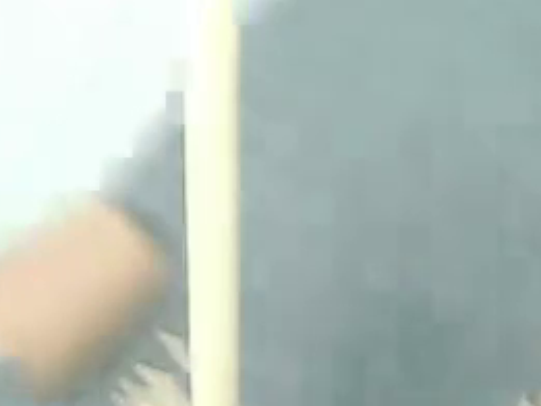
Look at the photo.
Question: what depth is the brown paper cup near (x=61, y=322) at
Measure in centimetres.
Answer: Roughly 40.9cm.

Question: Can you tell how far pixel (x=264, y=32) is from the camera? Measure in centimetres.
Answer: Roughly 45.7cm.

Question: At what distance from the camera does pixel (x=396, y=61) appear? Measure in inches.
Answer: Roughly 17.1in.

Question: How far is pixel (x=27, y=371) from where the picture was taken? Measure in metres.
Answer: Roughly 0.405m.

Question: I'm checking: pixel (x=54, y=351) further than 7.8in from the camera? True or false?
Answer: True.

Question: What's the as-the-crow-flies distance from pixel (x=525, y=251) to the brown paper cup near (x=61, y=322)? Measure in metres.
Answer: Roughly 0.199m.

